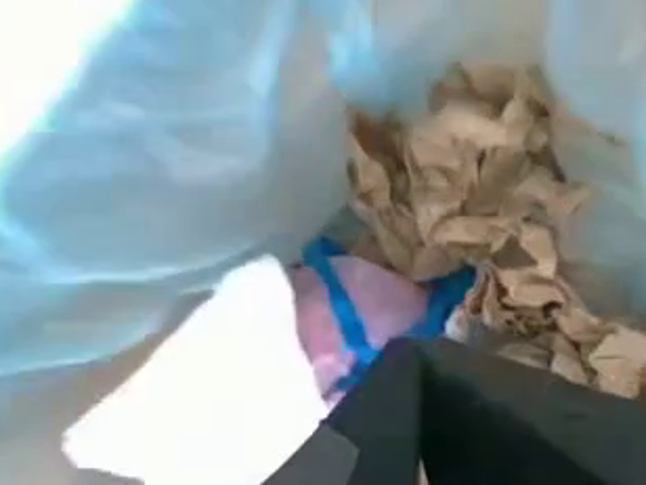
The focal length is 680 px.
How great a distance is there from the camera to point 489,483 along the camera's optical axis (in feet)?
0.200

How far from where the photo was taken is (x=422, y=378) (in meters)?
0.091

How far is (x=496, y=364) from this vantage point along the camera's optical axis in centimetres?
8.8

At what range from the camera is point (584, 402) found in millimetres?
70

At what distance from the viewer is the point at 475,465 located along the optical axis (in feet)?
0.211

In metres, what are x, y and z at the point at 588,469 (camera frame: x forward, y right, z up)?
(0.052, 0.021, -0.018)

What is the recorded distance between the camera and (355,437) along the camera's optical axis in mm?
71

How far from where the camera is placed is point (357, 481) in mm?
62

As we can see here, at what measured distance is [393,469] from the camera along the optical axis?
0.065 m

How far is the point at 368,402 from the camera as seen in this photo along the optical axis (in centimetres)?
8.0
